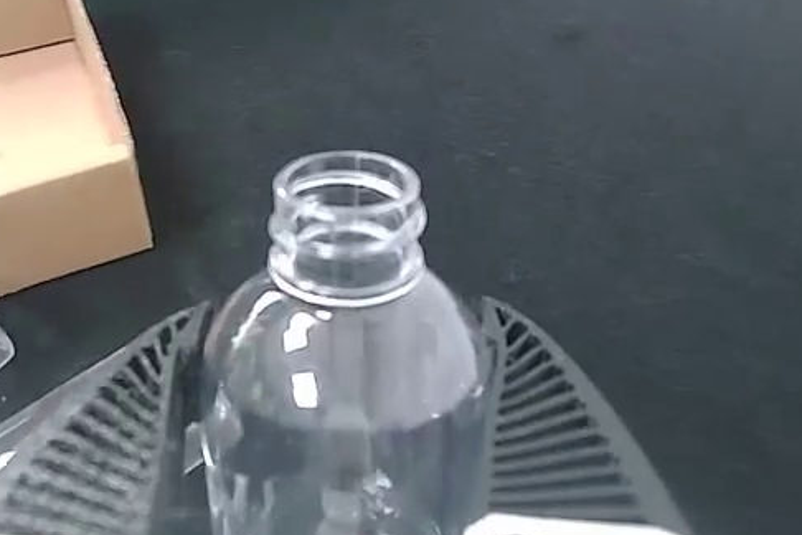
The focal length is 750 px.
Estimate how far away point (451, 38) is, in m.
0.360
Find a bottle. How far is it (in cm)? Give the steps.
Pixel: (344, 375)
Edge pixels: (205, 374), (485, 374)
Size in the image = 485 - 205 = 280 px
True size ~ 4.2 cm
Depth = focal length * true size / size in the image = 750 * 4.2 / 280 = 11.2 cm
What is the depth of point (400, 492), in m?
0.104
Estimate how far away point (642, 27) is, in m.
0.362
